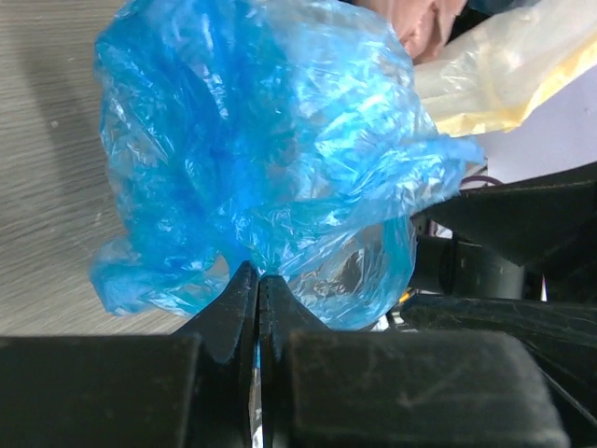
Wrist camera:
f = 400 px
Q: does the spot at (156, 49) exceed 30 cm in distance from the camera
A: No
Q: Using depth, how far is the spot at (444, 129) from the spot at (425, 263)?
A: Roughly 18.9 cm
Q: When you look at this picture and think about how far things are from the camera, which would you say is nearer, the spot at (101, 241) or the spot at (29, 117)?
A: The spot at (29, 117)
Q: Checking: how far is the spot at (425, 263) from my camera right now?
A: Roughly 44.8 cm
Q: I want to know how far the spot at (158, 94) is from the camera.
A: Roughly 14.2 cm
